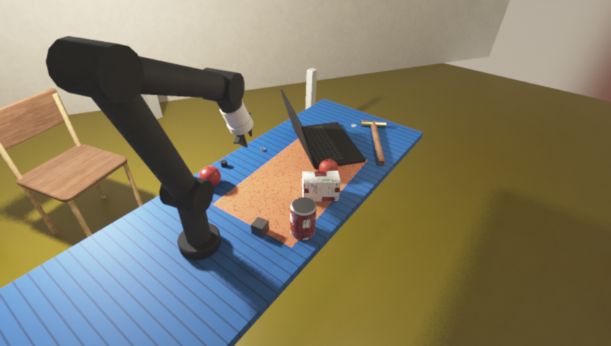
<question>what depth is the can at [302, 218] at
Answer in a sentence.</question>
<answer>The can at [302, 218] appears at a camera distance of 89.4 cm.</answer>
<question>Along the viewing direction, how far away is the laptop at [324, 141]? Answer in a sentence.</question>
<answer>The estimated depth of the laptop at [324, 141] from the camera is 136.1 cm.</answer>
<question>Tell me the distance from the viewpoint to the box at [321, 185]. Answer in a sentence.</question>
<answer>The distance between the camera and the box at [321, 185] comes out to 104.5 cm.</answer>
